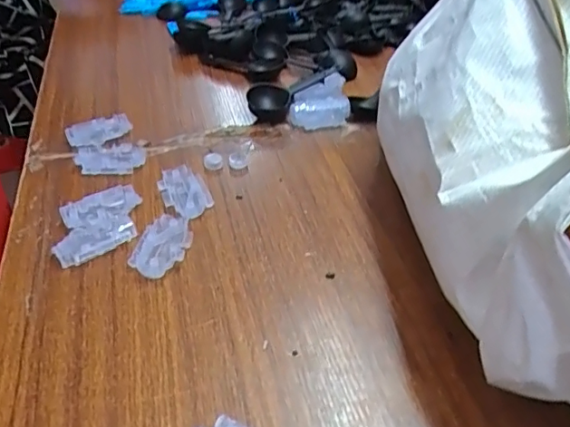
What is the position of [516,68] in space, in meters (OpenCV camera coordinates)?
(0.154, -0.096, 0.351)

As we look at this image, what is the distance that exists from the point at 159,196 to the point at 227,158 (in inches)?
3.59

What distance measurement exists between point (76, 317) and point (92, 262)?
0.056 meters

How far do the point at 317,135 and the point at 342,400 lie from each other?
1.102 ft

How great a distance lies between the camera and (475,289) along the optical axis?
1.057 feet

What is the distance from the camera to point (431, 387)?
1.208 ft

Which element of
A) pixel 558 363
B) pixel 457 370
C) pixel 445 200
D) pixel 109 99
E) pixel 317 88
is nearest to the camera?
pixel 558 363

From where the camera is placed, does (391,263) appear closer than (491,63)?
No

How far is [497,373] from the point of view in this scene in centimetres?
32.2

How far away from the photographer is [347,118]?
24.84 inches

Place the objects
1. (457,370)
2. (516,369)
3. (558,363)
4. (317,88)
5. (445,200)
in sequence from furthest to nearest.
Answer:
(317,88) → (457,370) → (445,200) → (516,369) → (558,363)

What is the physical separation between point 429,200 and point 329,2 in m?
0.577

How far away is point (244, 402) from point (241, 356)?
3.5cm

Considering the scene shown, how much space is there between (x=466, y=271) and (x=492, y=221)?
4.2 cm

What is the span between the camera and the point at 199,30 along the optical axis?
78.4 cm

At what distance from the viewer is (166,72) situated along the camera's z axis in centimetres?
77.8

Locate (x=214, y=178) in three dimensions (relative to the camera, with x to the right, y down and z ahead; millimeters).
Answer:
(-73, -37, 547)

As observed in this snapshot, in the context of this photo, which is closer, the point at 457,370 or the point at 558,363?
the point at 558,363

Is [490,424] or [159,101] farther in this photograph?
[159,101]

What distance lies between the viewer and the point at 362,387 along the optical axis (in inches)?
14.38

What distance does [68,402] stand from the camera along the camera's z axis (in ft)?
1.158

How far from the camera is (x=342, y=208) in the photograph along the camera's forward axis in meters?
0.513

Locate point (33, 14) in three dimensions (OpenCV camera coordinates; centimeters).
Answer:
(-48.3, -38.2, 101.6)
